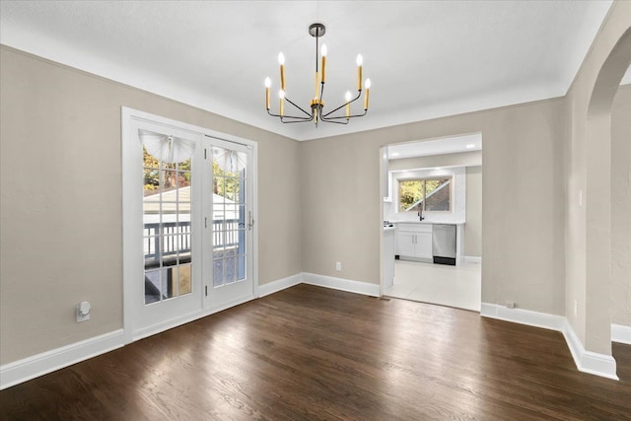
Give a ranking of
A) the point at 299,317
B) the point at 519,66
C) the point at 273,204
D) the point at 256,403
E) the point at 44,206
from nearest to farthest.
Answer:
1. the point at 256,403
2. the point at 44,206
3. the point at 519,66
4. the point at 299,317
5. the point at 273,204

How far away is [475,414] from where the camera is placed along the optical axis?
5.83 ft

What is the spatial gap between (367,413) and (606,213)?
2280mm

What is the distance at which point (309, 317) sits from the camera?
3371 mm

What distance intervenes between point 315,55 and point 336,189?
2346mm

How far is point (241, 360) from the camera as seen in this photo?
242cm

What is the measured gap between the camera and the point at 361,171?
4348 mm

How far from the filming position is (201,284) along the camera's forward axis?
342 centimetres

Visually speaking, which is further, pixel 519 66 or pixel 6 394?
pixel 519 66

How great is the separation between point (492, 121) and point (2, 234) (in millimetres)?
4704

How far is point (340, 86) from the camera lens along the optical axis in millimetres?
3186

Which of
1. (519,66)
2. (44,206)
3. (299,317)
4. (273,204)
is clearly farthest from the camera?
(273,204)

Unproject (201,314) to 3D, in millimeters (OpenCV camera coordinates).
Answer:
(-1355, 1232, 3410)

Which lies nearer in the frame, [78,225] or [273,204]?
[78,225]

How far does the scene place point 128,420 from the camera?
5.71 feet

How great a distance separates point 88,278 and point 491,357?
356cm

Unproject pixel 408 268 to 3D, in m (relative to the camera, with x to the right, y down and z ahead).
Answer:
(1.98, 1.24, 6.10)

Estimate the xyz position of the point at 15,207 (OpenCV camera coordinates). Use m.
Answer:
(-2.24, -0.02, 2.14)

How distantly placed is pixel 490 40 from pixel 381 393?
281 centimetres

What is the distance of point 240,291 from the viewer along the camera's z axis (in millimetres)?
3918

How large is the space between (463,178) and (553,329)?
4249mm

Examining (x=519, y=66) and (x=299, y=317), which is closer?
(x=519, y=66)

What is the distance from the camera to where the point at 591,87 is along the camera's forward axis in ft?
6.92
